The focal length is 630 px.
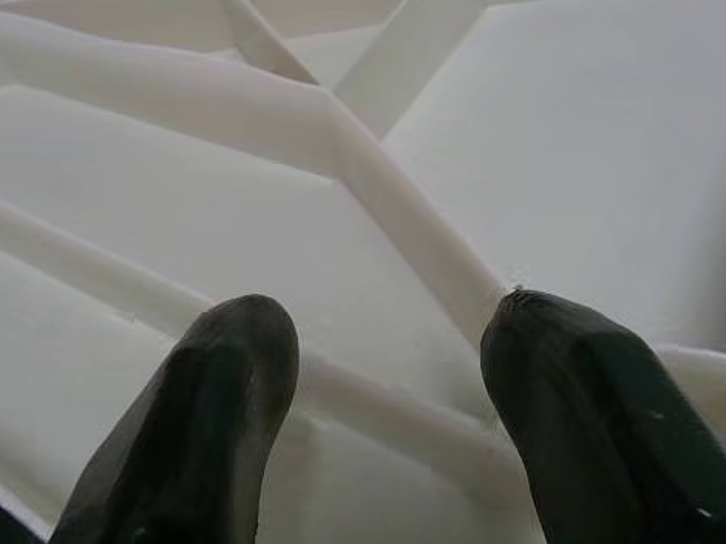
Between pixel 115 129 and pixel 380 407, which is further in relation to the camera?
pixel 115 129

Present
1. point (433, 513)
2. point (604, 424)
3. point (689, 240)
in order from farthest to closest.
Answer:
point (689, 240) → point (433, 513) → point (604, 424)

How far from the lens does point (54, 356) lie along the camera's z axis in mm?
148

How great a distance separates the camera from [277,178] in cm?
17.2

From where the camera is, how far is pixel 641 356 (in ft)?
0.231

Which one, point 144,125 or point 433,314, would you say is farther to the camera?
point 144,125

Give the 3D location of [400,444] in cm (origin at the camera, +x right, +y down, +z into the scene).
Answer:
(0.7, 3.2, 11.6)

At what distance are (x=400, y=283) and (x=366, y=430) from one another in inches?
1.45

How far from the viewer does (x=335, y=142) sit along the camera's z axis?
0.165 meters

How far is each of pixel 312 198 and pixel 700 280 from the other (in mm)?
93

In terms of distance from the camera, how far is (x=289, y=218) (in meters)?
0.163

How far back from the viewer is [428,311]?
0.134m

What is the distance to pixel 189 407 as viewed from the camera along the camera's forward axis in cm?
6.6

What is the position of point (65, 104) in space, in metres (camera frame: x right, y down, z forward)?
(-0.106, -0.060, 0.218)

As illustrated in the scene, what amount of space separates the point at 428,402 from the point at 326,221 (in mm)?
63

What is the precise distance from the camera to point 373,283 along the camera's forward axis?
0.145 metres

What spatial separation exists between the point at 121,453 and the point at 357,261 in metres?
0.096

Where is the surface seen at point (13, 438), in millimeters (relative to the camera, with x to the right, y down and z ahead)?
(-77, 37, 133)

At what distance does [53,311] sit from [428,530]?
0.109 meters

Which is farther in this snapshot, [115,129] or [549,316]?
[115,129]

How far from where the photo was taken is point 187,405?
66 mm

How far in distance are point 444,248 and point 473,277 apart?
0.46 inches

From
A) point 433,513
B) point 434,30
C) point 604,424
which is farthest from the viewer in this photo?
point 434,30
